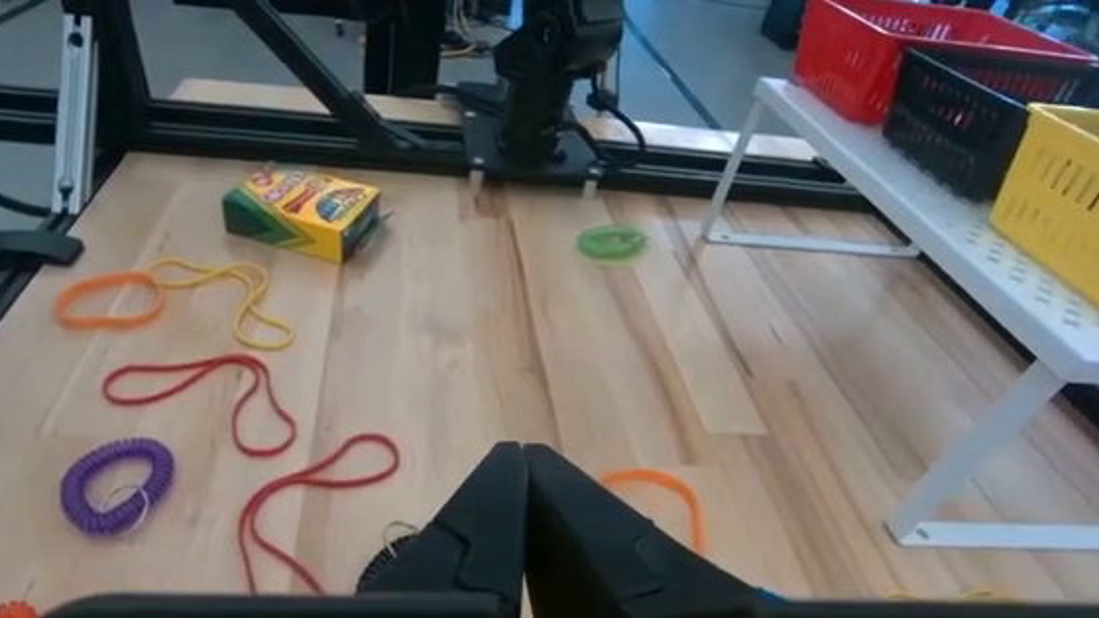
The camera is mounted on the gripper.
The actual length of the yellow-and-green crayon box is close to 10.6 centimetres.
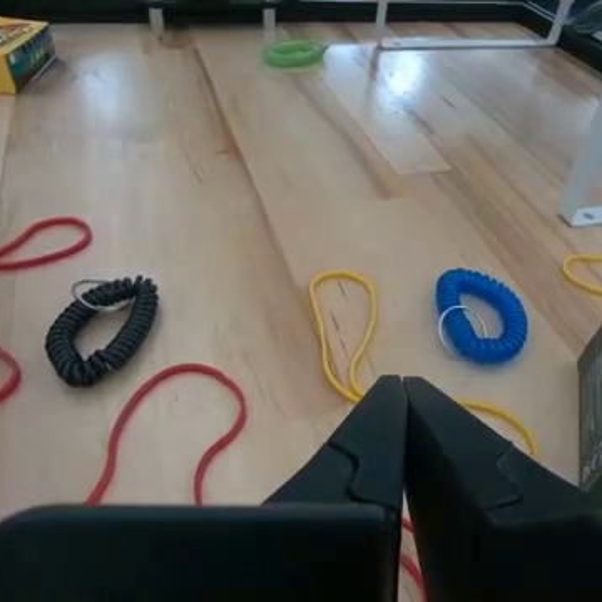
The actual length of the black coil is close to 5.5 centimetres.
